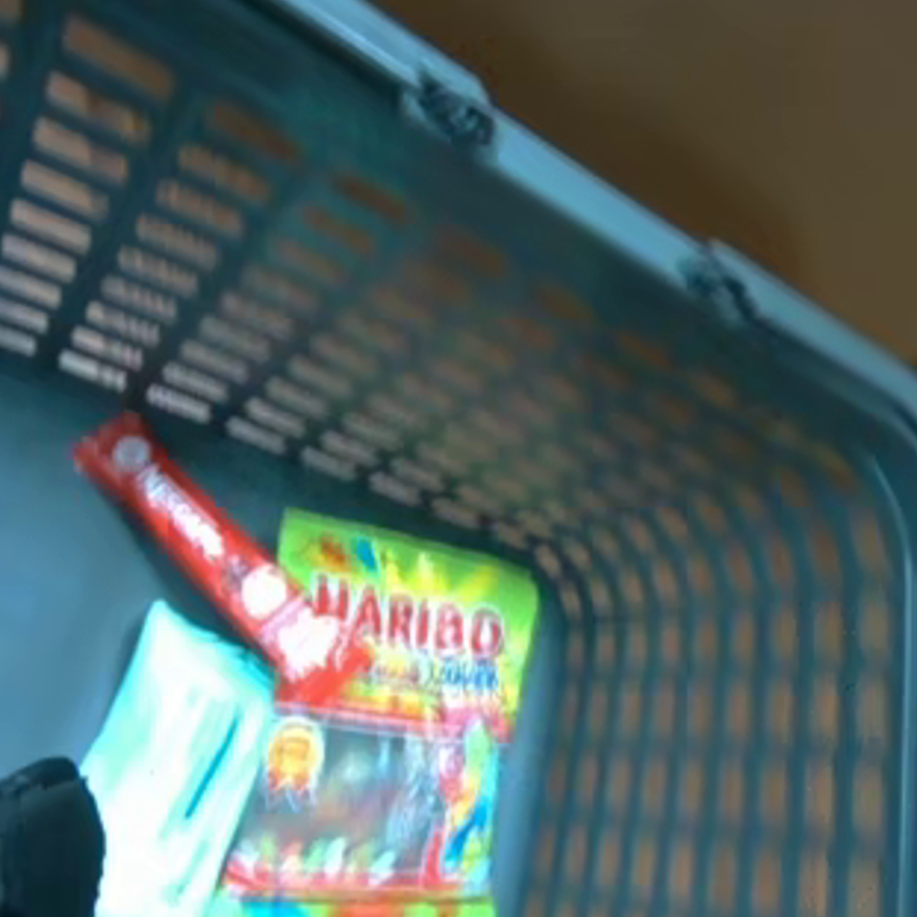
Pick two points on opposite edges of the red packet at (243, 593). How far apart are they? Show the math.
Real size ≈ 15.5 cm
Edge pixels: (87, 437), (339, 689)
Apparent size = √((339 - 87)² + (689 - 437)²) = 356 px
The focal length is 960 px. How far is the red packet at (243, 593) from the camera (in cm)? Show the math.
Depth = focal length × real size / apparent size = 960 × 15.5 / 356 = 41.8 cm
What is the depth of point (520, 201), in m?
0.278
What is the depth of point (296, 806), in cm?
41.7
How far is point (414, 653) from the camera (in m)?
0.466
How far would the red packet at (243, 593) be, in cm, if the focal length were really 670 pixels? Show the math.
Depth = focal length × real size / apparent size = 670 × 15.5 / 356 = 29.2 cm
